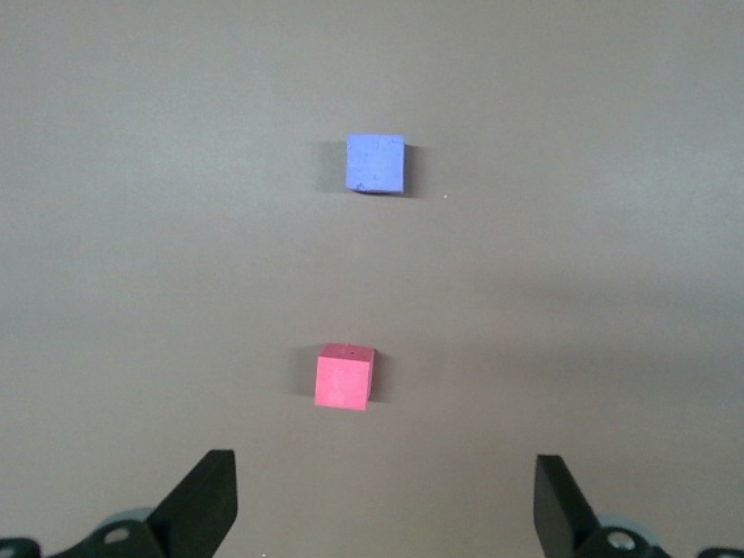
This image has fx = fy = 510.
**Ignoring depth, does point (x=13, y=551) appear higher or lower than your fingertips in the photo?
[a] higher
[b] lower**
[b]

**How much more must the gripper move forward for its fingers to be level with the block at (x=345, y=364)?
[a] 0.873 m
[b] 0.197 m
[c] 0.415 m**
[c]

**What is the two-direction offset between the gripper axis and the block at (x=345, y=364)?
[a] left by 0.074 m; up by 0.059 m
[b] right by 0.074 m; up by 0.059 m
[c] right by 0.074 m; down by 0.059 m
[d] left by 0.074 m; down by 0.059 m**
[d]

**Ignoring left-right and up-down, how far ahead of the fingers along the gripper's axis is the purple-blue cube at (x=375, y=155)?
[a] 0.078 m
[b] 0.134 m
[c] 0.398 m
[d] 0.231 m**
[c]

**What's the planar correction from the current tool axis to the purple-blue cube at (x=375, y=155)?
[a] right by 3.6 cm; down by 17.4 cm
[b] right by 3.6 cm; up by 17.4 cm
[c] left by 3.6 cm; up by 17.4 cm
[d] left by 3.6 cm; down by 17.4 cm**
[c]

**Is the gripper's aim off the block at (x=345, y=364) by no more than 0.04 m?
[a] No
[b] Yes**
[a]

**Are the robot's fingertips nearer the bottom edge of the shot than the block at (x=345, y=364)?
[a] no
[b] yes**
[b]

